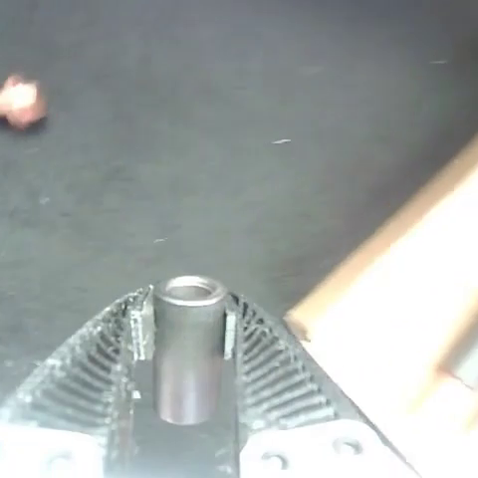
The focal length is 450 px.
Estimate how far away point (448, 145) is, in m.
0.216
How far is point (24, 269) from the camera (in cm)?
21.1
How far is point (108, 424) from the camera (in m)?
0.084
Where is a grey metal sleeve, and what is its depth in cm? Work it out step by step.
Position in the image: (186, 358)
Edges: (193, 424), (195, 276)
Size in the image = √((195 - 193)² + (424 - 276)²) = 148 px
Physical size ≈ 4.2 cm
Distance from the camera = focal length × physical size / size in the image = 450 × 4.2 / 148 = 12.8 cm
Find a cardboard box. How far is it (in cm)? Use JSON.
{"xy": [398, 250], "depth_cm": 20.3}
